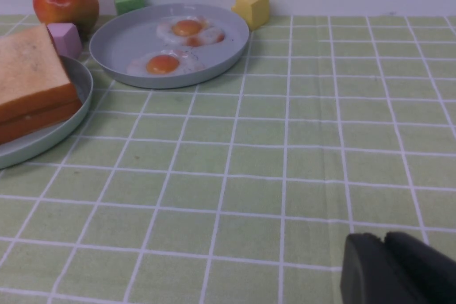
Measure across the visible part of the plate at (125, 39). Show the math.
Actual span ≈ 18.4 cm
Edges: (91, 55), (248, 37)
Apparent span = √((248 - 91)² + (55 - 37)²) = 158 px
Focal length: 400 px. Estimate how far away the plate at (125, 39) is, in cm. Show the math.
Distance = focal length × actual span / apparent span = 400 × 18.4 / 158 = 46.6 cm
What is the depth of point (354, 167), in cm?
32.6
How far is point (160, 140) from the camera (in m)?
0.37
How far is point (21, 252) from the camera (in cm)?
28.7
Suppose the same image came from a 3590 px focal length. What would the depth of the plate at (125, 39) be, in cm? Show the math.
Distance = focal length × actual span / apparent span = 3590 × 18.4 / 158 = 418.1 cm
